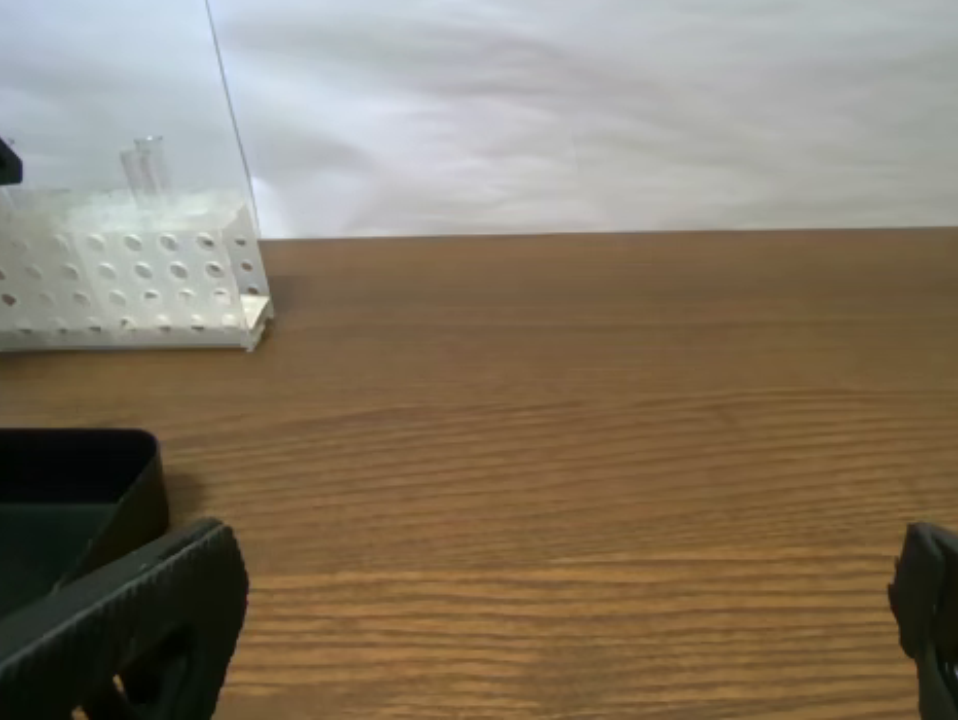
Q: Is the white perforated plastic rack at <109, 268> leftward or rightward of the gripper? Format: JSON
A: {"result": "left"}
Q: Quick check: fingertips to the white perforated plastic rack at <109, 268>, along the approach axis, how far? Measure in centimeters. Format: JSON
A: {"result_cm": 32.2}
